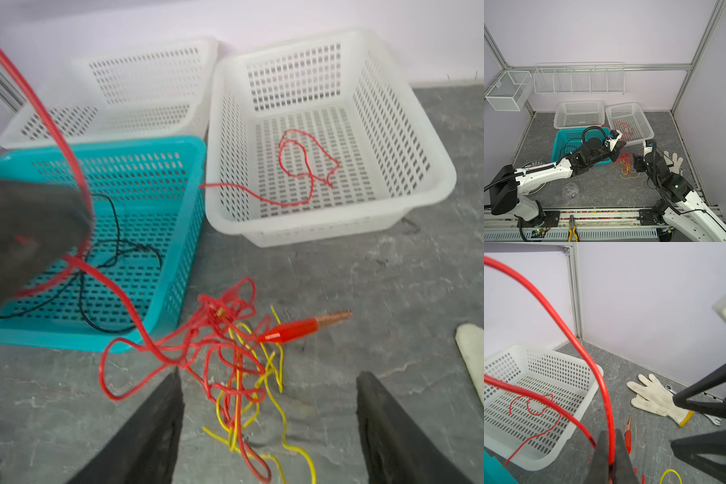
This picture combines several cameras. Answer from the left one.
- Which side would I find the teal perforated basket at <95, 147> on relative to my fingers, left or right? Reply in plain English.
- Relative to the gripper, the teal perforated basket at <95, 147> is on the left.
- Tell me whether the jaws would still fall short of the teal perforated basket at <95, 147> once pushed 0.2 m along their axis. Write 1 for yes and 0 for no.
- 1
